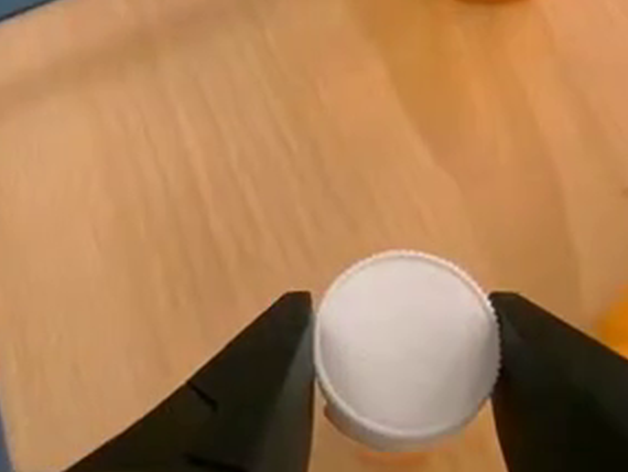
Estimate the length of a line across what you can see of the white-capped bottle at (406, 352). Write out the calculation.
Physical size ≈ 2.7 cm
Endpoints: (406, 252), (406, 451)
Apparent size = 451 − 252 = 199 px
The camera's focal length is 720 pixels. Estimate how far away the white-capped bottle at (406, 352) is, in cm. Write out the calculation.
Distance from the camera = focal length × physical size / apparent size = 720 × 2.7 / 199 = 9.8 cm
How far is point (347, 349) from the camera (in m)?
0.10
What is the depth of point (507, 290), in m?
0.16
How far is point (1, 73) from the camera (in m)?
0.20
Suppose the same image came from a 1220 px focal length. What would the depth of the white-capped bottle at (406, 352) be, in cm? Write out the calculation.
Distance from the camera = focal length × physical size / apparent size = 1220 × 2.7 / 199 = 16.6 cm
